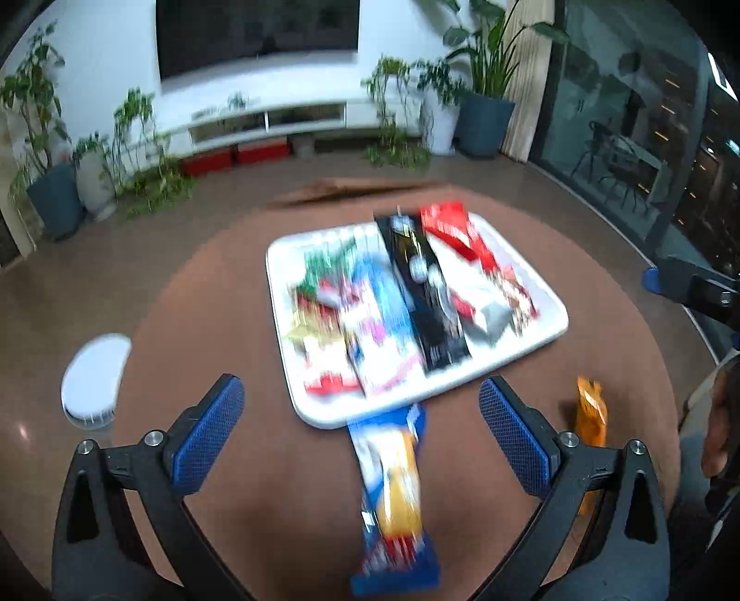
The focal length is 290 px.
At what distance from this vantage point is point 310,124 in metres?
1.66

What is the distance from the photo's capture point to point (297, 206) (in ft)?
1.50

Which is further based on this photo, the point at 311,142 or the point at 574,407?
the point at 311,142

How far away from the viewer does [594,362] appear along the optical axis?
0.882 feet

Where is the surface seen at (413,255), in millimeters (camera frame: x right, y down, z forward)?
(54, -42, 288)

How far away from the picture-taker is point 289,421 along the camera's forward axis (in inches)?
8.86

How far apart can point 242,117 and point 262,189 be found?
25.63 inches

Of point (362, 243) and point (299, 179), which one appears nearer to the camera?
point (362, 243)

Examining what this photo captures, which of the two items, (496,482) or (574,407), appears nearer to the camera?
(496,482)

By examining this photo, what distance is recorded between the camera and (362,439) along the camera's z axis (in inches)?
7.58

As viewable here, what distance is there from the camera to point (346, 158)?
73.26 inches

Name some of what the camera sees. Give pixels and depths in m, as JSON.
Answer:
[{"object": "orange pack", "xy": [589, 407], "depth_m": 0.186}, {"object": "whole tray", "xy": [550, 319], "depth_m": 0.279}]

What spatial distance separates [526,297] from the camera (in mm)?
302

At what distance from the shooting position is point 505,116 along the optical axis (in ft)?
5.90

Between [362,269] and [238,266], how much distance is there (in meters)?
0.17

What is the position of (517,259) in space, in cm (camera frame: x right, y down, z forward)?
(20.9, -5.0, 33.6)

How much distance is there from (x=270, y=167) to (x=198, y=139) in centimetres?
59.7

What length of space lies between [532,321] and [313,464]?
10.68 inches
